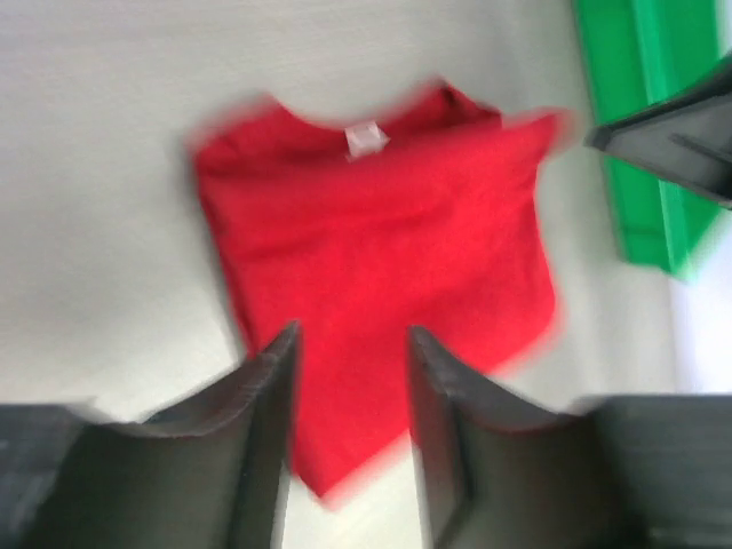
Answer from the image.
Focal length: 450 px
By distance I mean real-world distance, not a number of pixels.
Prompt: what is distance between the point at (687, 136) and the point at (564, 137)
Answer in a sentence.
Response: I get 19.3 cm.

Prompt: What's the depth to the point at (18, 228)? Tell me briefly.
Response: Close to 19.0 cm.

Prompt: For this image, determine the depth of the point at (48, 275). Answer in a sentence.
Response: The point at (48, 275) sits about 19.7 cm away.

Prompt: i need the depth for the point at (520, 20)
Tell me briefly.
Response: 40.5 cm or so.

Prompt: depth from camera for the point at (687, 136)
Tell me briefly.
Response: Approximately 26.4 cm.

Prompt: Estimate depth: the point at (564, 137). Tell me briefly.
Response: Roughly 44.8 cm.

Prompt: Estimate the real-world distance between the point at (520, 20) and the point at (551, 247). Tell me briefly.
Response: Close to 21.2 cm.

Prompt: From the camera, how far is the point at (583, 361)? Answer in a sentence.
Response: The point at (583, 361) sits about 48.2 cm away.

